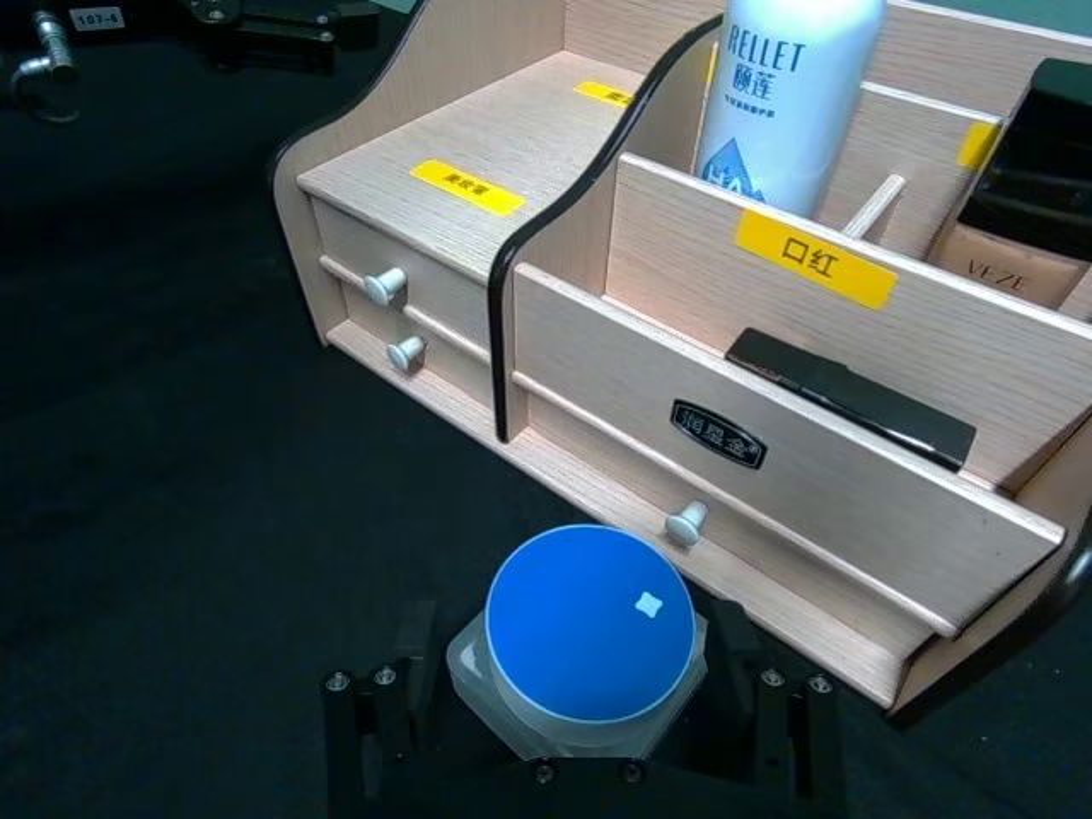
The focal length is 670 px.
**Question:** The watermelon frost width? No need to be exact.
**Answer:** 6cm

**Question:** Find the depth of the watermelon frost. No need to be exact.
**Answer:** 17cm

